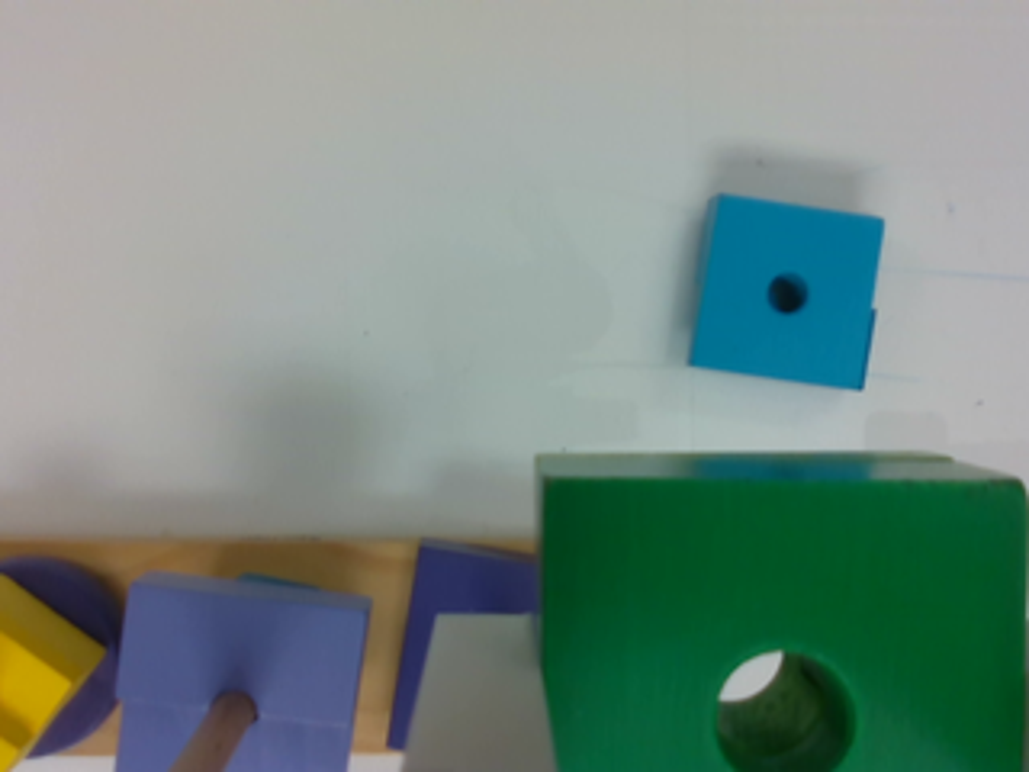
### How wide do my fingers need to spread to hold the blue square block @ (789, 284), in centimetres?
approx. 6.8 centimetres

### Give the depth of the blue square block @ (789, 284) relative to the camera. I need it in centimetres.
approx. 40.5 centimetres

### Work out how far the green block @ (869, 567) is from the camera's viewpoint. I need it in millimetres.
approx. 107 millimetres

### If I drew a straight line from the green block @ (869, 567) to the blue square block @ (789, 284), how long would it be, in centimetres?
approx. 31.3 centimetres

